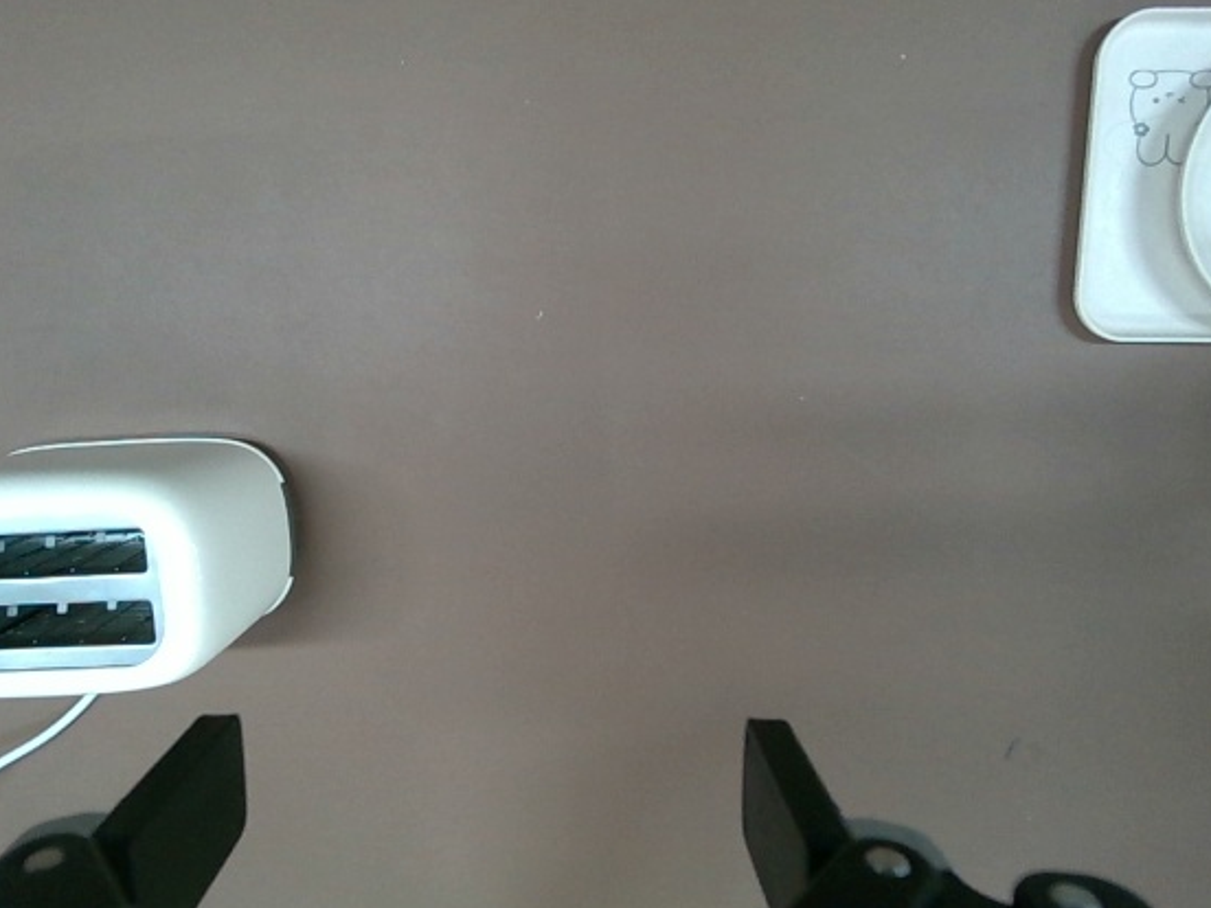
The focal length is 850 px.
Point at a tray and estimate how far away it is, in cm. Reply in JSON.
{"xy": [1166, 60], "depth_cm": 57.5}
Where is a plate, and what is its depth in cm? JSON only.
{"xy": [1209, 196], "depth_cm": 58.3}
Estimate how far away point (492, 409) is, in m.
0.62
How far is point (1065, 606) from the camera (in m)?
0.63
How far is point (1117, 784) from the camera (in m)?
0.64
